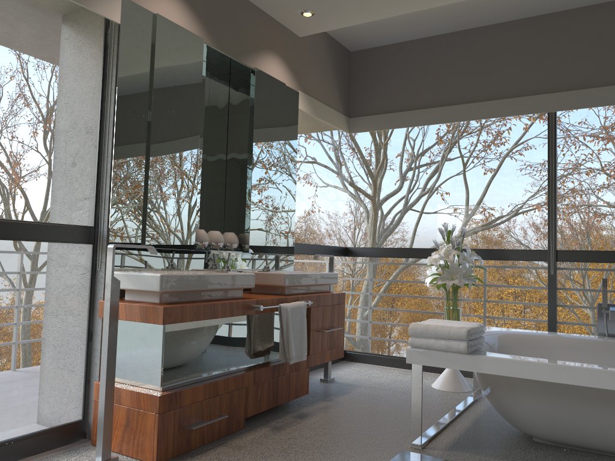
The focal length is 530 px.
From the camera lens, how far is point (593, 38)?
4140 millimetres

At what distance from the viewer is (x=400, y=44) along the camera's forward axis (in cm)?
497

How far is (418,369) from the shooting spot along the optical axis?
274 cm

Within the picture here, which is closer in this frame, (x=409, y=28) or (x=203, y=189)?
(x=203, y=189)

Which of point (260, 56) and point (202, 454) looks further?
point (260, 56)

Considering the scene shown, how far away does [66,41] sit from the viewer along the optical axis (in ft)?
23.1

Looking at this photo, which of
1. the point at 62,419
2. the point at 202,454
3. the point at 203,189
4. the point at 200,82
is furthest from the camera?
the point at 62,419

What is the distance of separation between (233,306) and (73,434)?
1.00 m

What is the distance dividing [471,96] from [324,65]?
4.31 ft

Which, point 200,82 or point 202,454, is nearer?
point 202,454

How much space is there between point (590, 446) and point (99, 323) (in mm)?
2556

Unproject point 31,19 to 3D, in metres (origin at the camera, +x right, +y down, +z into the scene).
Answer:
(-3.63, -2.71, 7.01)

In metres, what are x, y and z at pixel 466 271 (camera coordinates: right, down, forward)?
(1.21, 0.35, 4.05)

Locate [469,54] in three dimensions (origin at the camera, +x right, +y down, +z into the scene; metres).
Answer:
(1.41, -1.49, 4.63)

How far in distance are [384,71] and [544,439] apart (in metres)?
3.44

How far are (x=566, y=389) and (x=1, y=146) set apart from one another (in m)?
22.0

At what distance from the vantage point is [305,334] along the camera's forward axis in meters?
3.34

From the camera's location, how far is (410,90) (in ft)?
16.0

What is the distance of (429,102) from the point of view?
188 inches

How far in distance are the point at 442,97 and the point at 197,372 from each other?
3.27 meters

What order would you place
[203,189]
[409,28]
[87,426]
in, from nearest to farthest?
[87,426] → [203,189] → [409,28]

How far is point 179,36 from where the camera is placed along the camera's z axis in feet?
10.4

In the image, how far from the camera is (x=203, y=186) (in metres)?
3.68
